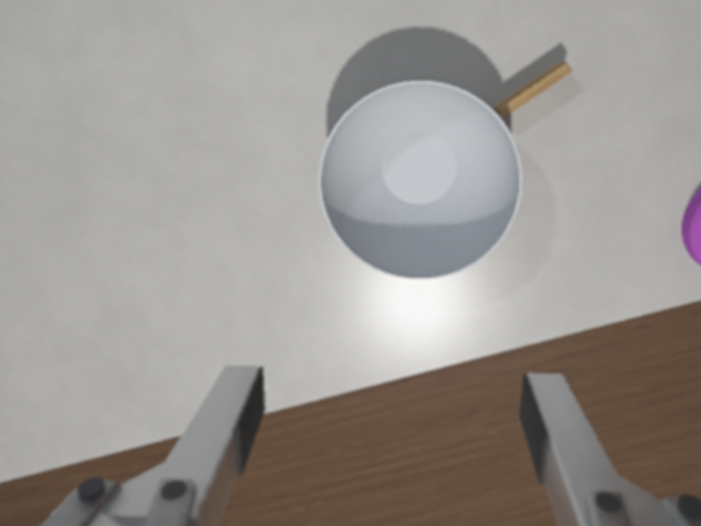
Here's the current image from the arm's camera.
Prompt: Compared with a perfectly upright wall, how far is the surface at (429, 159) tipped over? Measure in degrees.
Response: 90°.

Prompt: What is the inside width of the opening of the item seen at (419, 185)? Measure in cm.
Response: 14.4 centimeters.

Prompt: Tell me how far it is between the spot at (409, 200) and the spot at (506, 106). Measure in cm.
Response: 11.4 centimeters.

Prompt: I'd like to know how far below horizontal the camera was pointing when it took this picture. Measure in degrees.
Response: 70°.

